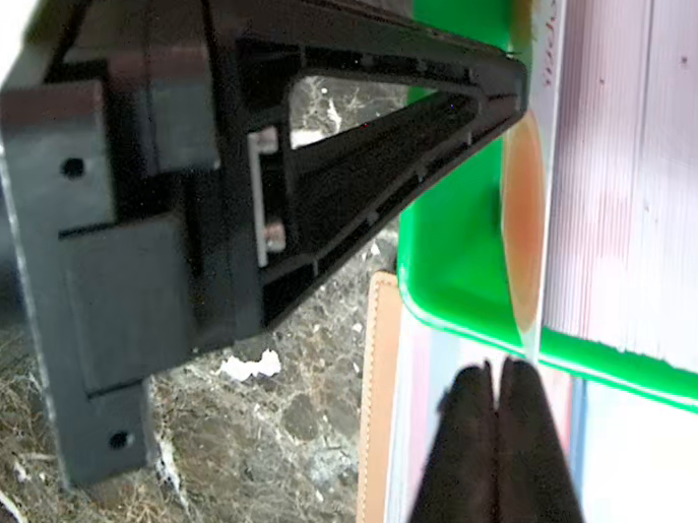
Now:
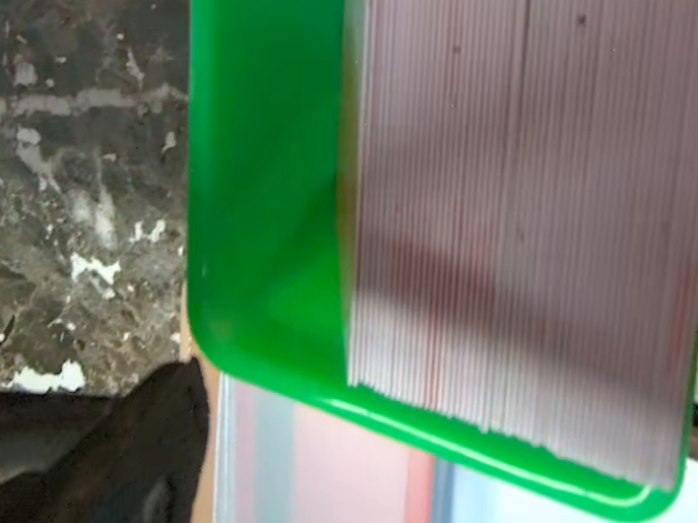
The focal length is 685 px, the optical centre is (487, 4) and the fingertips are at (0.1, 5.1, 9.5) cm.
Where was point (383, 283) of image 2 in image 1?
[551, 245]
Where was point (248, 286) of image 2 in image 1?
[436, 263]
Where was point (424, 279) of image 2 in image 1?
[580, 241]
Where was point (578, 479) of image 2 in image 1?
[689, 389]
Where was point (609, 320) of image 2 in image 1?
out of view
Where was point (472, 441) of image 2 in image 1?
[611, 363]
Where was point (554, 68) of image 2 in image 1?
[666, 93]
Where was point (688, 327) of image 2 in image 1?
out of view
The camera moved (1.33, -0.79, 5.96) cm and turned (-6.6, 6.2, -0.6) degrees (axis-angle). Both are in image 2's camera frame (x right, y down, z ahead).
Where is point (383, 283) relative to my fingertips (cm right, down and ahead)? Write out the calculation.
In image 1: (551, 245)
Lens distortion: small
Corrected for the turn = (551, 245) rotated by (6.6, -6.2, 0.6) degrees = (474, 159)
Parallax in y = 159 − 283 = -124 px
Pixels from centre = 159 − 4 = 155 px
Depth = (focal length × move down − pixels from centre × move ahead) ÷ parallax = (685 × (-0.79) − 155 × 5.96) ÷ (-124) = (-541.15 − 923.8) ÷ (-124) = -1464.95 ÷ (-124) = 11.8 cm
Right of the camera ≈ -1.8 cm
Down from the camera ≈ 4.5 cm
Offset = (right, down, depth) − fingertips = (-1.8, 4.5, 11.8) − (0.1, 5.1, 9.5) = (-1.9, -0.6, 2.3) cm
Between the fingers? no
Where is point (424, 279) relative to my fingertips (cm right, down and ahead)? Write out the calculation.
In image 1: (580, 241)
Lens distortion: small
Corrected for the turn = (580, 241) rotated by (6.6, -6.2, 0.6) degrees = (501, 155)
Parallax in y = 155 − 279 = -124 px
Pixels from centre = 155 − 4 = 151 px
Depth = (focal length × move down − pixels from centre × move ahead) ÷ parallax = (685 × (-0.79) − 151 × 5.96) ÷ (-124) = (-541.15 − 899.96) ÷ (-124) = -1441.11 ÷ (-124) = 11.6 cm
Right of the camera ≈ -1.1 cm
Down from the camera ≈ 4.3 cm
Offset = (right, down, depth) − fingertips = (-1.1, 4.3, 11.6) − (0.1, 5.1, 9.5) = (-1.2, -0.8, 2.1) cm
Between the fingers? no
